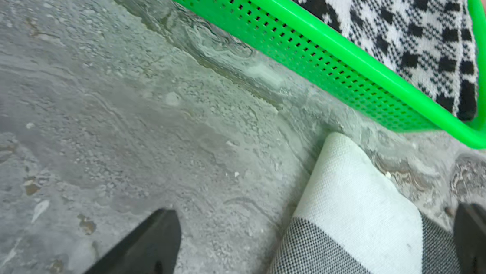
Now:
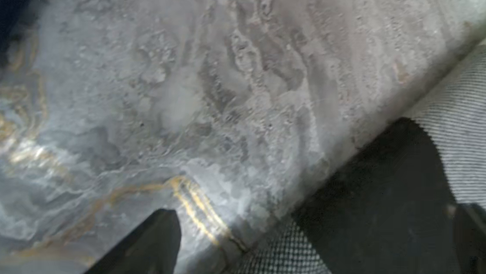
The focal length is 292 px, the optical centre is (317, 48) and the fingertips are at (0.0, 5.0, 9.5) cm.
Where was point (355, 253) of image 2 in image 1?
out of view
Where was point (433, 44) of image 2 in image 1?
[263, 243]
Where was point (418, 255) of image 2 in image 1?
out of view
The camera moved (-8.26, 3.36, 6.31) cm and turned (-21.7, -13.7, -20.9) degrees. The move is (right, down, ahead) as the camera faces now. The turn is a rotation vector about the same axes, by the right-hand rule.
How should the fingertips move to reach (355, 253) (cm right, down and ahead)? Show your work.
Match in image 1: out of view, so can't triangulate
Depth: about 13.1 cm
Right of the camera: about 1.7 cm
Down from the camera: about 8.6 cm
Offset = (right, down, depth) - fingertips = (1.7, 8.6, 13.1) - (0.0, 5.0, 9.5) = (1.7, 3.6, 3.6) cm
Between the fingers? no
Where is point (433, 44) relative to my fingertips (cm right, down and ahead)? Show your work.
Match in image 1: (263, 243)
Lens distortion: small
Corrected for the turn = (263, 243) rotated by (21.7, 13.7, 20.9) degrees = (299, 94)
Shift in x = 299 - 433 = -134 px
Pixels from centre = 299 - 317 = -18 px
Depth = (focal length * move right - pixels from centre * move ahead) / shift = (292 * (-8.26) - (-18) * 6.31) / (-134) = (-2411.92 - (-113.58)) / (-134) = -2298.34 / (-134) = 17.2 cm
Right of the camera = (x - centre x) * depth / focal length = (433 - 317) * 17.2 / 292 = 6.8 cm
Down from the camera = (y - centre y) * depth / focal length = (44 - 48) * 17.2 / 292 = -0.2 cm
Offset = (right, down, depth) - fingertips = (6.8, -0.2, 17.2) - (0.0, 5.0, 9.5) = (6.8, -5.2, 7.7) cm
Between the fingers? no
